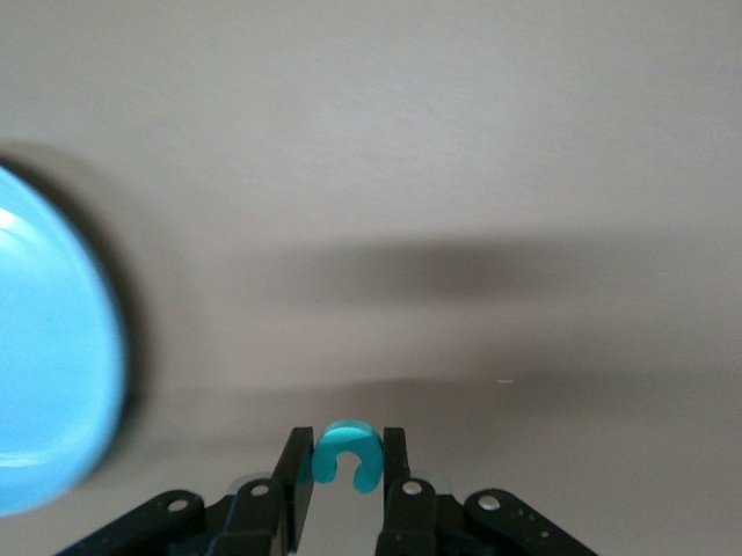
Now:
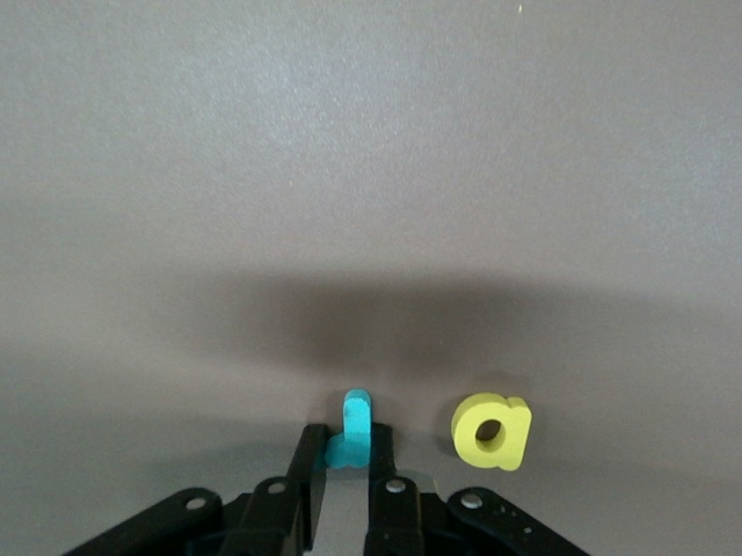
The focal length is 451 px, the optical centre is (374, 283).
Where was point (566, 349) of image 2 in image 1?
out of view
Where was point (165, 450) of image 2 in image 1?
out of view
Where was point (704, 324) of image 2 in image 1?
out of view
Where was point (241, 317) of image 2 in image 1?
[699, 506]
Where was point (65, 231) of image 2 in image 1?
[573, 471]
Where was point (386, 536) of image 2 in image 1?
on the gripper
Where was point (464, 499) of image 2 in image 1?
on the gripper
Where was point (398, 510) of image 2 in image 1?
on the gripper
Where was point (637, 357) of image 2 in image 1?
out of view
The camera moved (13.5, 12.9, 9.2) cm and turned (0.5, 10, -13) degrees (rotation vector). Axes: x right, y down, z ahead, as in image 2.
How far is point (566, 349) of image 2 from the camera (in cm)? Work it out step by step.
In image 1: out of view, so can't triangulate
Estimated depth: about 15.3 cm
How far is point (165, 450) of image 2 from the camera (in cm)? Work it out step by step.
In image 1: out of view, so can't triangulate
Estimated depth: about 15.7 cm
